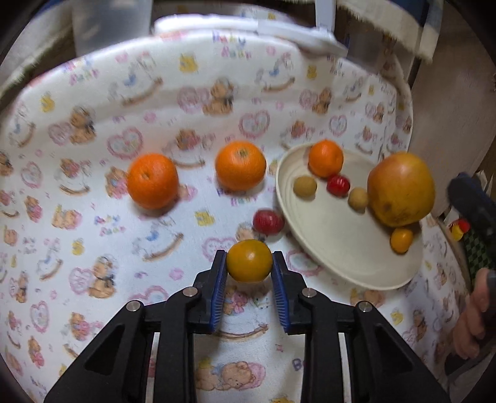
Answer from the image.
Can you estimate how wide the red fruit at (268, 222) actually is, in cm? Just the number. 2.6
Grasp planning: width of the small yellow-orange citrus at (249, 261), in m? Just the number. 0.027
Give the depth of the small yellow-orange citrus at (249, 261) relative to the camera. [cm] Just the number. 10.3
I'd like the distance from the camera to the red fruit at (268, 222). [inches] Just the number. 5.9
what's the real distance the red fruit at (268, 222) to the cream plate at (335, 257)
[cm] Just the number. 7.0
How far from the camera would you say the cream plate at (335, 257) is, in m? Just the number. 0.153
